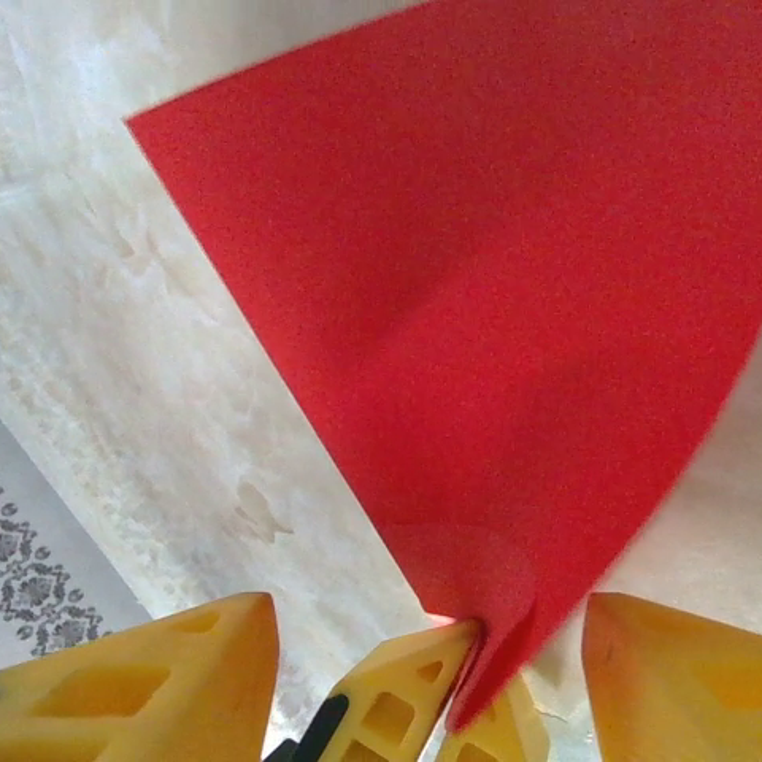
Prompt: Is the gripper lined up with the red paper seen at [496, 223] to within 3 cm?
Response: nope

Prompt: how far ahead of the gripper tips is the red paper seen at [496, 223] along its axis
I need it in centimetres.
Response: 2.5

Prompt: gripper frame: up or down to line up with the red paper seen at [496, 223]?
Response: up

